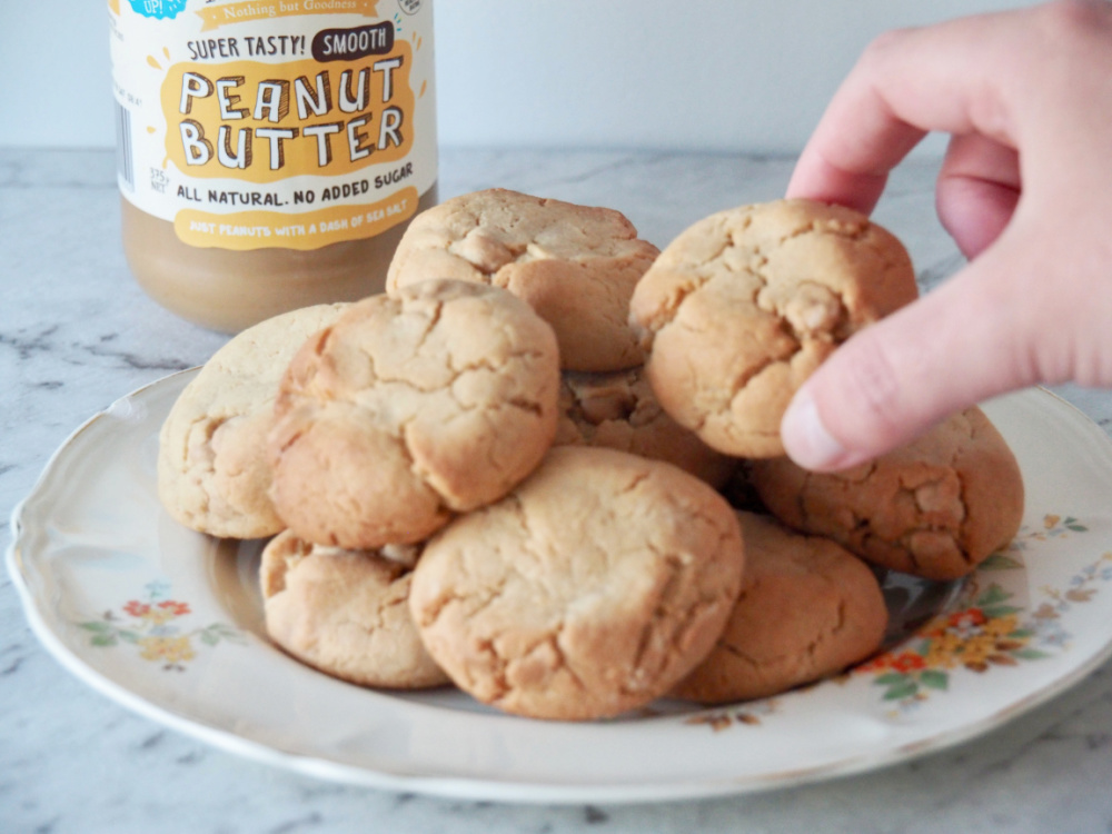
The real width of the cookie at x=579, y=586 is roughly 62 millimeters.
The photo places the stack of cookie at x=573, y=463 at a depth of 351 millimeters.
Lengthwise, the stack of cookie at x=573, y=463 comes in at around 166 millimeters.
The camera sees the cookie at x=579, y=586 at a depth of 333 millimeters.
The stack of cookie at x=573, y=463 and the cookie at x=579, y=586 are 28 millimeters apart.
